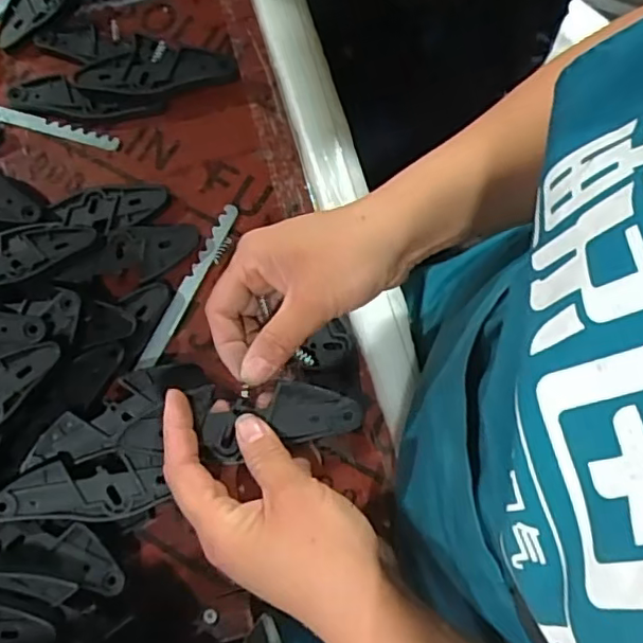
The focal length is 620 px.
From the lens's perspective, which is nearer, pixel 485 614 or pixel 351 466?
pixel 485 614

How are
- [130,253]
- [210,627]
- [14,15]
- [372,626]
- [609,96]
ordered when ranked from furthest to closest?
[14,15], [130,253], [210,627], [372,626], [609,96]

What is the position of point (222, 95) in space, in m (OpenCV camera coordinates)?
(-0.081, -0.186, 0.509)

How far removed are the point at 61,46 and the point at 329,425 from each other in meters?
0.41

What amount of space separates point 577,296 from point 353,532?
0.499ft

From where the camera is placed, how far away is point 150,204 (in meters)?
0.47

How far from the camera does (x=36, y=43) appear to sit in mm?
521

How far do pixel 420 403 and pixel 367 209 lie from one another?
12.2 cm

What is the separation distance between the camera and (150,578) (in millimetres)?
406

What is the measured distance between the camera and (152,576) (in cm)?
40.6

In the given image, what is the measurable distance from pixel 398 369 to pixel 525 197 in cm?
14.3

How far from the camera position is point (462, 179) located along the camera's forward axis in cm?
32.8

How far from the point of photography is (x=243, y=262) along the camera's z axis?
33.5cm

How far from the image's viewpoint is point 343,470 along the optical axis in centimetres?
42.2

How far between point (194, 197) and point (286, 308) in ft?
0.66

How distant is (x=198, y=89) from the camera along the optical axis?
50.3cm

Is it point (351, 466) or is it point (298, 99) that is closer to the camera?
point (351, 466)

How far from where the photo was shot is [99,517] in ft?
1.26

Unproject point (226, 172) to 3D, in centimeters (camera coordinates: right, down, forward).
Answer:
(-7.5, -11.8, 48.8)

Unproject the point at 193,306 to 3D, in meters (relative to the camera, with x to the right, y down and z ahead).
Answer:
(-0.094, -0.011, 0.455)

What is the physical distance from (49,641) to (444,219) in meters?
0.32

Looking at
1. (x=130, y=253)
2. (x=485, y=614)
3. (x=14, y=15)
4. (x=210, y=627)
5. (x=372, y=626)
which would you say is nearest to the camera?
(x=372, y=626)

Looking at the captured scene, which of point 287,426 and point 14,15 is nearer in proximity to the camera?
point 287,426
